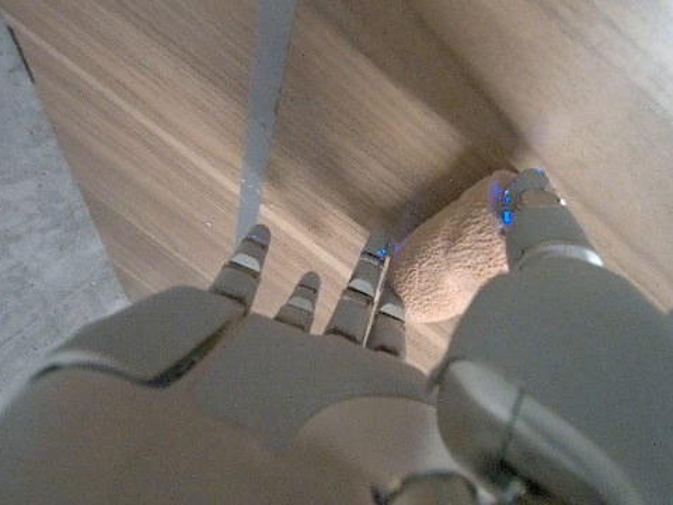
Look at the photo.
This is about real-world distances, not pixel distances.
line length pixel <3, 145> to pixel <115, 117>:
0.131 meters
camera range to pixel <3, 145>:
0.314 meters
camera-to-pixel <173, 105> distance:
0.230 meters
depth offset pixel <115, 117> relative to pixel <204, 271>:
-0.115 meters
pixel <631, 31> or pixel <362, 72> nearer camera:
pixel <631, 31>
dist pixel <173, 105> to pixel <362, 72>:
0.148 meters
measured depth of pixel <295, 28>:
0.153 meters
